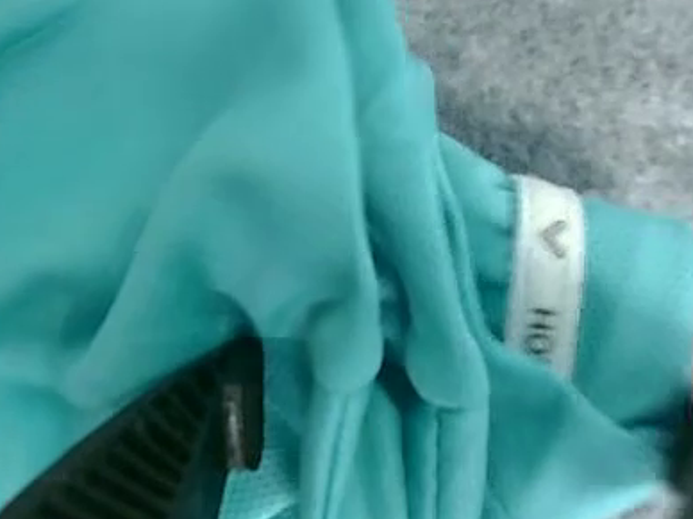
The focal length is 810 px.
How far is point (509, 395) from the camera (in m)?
0.120
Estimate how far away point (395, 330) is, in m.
0.122
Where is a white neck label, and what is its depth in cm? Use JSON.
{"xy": [547, 273], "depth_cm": 12.4}
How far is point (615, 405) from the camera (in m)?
0.121
